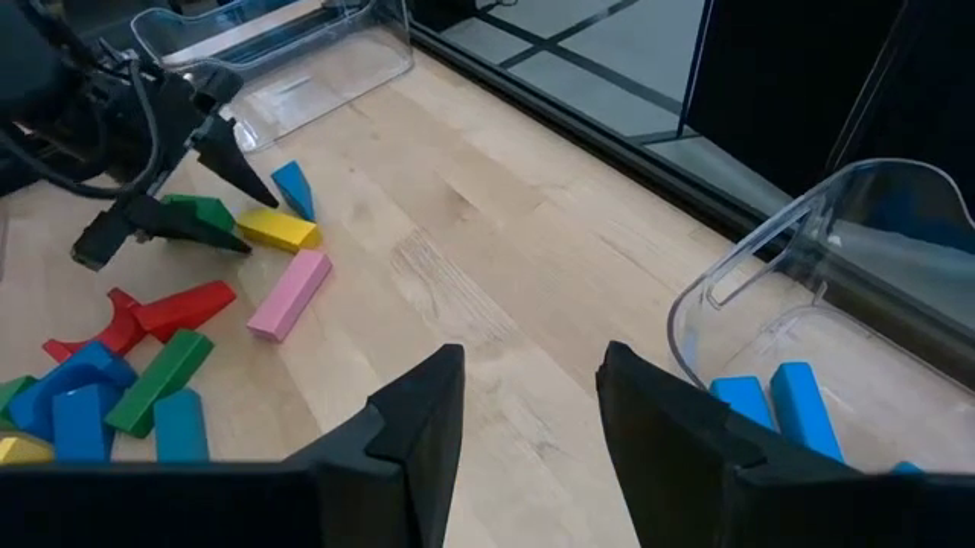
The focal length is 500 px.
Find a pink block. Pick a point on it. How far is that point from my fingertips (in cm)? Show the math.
Where the fingertips would meet: at (539, 360), depth ≈ 10.9 cm
Pink block: at (279, 311), depth ≈ 35.4 cm
Ahead = object depth - fingertip depth = 35.4 - 10.9 = 24.5 cm
Right of the fingertips ≈ -16.3 cm
Down from the fingertips ≈ 0.7 cm
Total distance = √(ahead² + right² + down²) = √(24.5² + (-16.3)² + 0.7²) = 29.4 cm
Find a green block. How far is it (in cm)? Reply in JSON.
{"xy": [185, 352], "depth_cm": 34.3}
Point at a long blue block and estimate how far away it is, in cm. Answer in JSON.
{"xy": [93, 366], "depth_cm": 32.7}
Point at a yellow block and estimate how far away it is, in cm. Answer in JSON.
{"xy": [268, 227], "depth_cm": 40.8}
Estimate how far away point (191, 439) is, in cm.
30.2
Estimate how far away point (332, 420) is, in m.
0.310
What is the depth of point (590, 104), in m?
1.877
